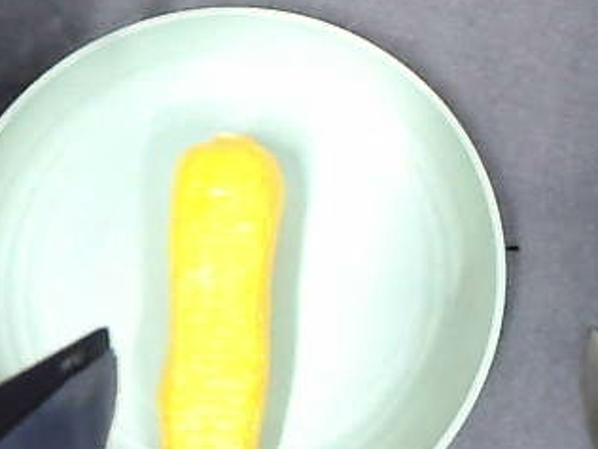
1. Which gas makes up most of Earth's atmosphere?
Nitrogen
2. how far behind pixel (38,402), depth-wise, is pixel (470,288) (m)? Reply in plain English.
0.208 m more distance.
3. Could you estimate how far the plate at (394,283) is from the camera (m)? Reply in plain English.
Depth: 0.324 m.
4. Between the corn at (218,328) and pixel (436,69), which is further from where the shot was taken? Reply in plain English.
Pixel (436,69) is farther.
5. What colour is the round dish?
Pale mint green
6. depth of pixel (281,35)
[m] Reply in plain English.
Estimated at 0.330 m.
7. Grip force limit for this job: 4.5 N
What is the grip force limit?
4.5 N
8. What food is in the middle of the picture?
Corn
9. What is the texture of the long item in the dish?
It has a bumpy surface with small rows of kernels.
